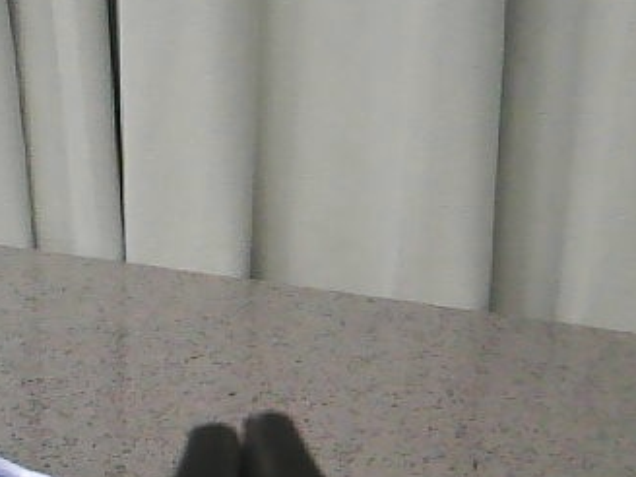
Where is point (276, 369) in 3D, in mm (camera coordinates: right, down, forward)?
(-25, 77, 560)

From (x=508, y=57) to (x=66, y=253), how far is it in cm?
35.0

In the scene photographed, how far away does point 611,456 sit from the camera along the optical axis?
1.627 ft

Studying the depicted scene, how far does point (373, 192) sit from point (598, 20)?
0.584ft

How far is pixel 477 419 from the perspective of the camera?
20.50 inches

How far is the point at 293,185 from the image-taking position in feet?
2.254

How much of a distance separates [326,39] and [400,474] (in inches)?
12.35

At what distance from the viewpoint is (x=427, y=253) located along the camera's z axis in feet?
2.135

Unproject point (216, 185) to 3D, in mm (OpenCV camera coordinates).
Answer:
(-72, -38, 666)

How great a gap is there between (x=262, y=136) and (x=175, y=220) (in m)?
0.087

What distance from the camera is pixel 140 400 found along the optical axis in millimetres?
515

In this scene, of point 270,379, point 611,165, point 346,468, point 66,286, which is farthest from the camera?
point 66,286

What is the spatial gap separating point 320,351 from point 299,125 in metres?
0.176

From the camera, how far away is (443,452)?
489mm

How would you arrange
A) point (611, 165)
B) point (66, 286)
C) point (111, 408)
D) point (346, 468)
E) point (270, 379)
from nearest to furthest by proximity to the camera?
point (346, 468) < point (111, 408) < point (270, 379) < point (611, 165) < point (66, 286)

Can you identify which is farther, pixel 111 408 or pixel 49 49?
pixel 49 49

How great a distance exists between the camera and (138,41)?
638 millimetres

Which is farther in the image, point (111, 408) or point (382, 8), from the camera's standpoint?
point (382, 8)

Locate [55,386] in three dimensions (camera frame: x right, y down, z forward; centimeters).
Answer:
(-14.7, 8.3, 52.2)

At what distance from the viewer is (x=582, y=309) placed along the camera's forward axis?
0.645 m

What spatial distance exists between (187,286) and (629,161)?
0.301 m

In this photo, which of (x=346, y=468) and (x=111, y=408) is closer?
(x=346, y=468)

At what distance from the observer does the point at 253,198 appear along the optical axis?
0.691 meters
